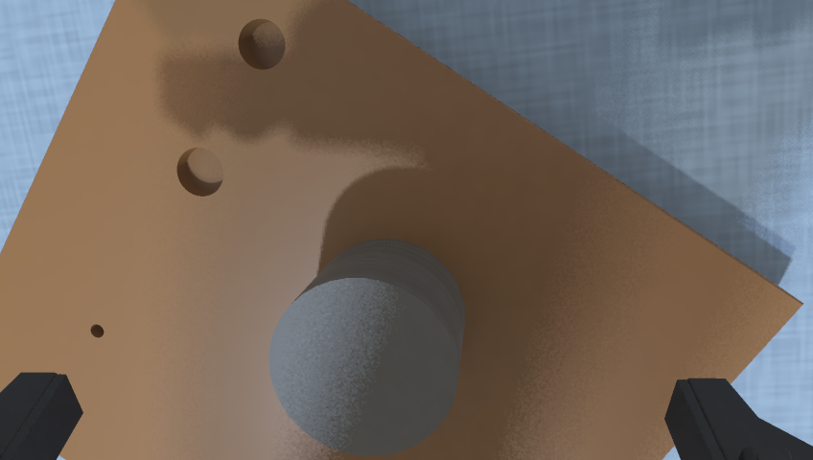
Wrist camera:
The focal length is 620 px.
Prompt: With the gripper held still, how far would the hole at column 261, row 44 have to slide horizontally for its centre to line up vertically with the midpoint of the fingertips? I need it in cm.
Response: 8.0 cm.

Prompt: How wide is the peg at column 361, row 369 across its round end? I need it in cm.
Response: 4.8 cm.

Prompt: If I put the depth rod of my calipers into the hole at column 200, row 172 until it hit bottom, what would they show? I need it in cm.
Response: 0.6 cm.

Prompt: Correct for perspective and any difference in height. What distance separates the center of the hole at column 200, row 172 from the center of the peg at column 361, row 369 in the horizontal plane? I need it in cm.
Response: 7.2 cm.

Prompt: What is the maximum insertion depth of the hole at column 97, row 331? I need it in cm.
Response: 0.4 cm.

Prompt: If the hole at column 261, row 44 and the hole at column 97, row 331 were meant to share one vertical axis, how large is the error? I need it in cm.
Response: 11.0 cm.

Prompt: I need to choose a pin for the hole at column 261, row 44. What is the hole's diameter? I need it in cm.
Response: 1.4 cm.

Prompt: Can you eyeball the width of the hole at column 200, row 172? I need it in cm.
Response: 1.5 cm.

